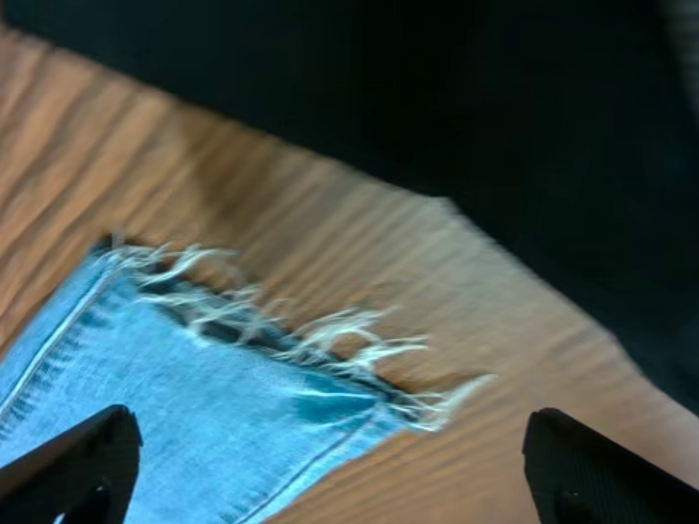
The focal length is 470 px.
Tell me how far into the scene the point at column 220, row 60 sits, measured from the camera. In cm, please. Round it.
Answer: 10
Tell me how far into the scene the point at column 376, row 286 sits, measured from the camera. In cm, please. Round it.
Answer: 14
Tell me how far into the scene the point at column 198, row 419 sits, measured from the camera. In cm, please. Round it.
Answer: 20
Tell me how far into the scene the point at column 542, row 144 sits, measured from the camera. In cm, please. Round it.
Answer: 10
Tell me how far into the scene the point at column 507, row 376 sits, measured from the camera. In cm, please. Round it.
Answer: 16
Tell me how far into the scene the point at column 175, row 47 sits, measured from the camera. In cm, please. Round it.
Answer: 10
